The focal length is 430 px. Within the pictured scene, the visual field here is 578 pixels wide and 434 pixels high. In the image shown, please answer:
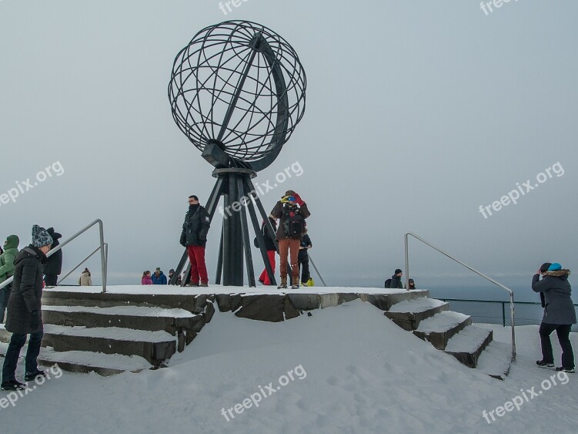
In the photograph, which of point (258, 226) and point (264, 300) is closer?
point (264, 300)

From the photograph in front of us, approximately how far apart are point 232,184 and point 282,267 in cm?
212

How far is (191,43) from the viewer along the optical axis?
8.03 metres

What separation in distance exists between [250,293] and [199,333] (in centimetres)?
89

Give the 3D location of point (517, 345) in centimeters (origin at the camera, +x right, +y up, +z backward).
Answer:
(406, -228, -773)

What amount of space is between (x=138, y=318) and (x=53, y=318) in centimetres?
154

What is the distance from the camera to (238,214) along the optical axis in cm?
815

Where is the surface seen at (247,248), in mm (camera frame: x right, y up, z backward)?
(-749, -566, -7741)

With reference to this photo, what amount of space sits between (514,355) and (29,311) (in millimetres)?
6299

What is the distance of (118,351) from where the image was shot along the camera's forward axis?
4600 mm

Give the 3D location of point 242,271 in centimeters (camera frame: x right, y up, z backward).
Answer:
(-89, -103, -811)

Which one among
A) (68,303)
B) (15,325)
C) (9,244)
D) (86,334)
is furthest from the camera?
(9,244)

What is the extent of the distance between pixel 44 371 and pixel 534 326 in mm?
9930

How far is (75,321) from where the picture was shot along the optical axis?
5.41 meters

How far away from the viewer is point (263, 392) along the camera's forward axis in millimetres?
3988

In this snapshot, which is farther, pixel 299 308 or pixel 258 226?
pixel 258 226

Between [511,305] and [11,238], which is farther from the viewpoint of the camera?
[11,238]

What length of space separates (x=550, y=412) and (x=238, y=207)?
18.5ft

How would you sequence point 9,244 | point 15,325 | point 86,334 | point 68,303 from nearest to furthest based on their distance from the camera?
point 15,325, point 86,334, point 68,303, point 9,244

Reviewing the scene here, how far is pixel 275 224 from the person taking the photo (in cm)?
910

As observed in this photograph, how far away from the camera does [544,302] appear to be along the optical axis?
6116 mm

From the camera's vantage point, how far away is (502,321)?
10.4 m

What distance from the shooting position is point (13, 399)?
154 inches
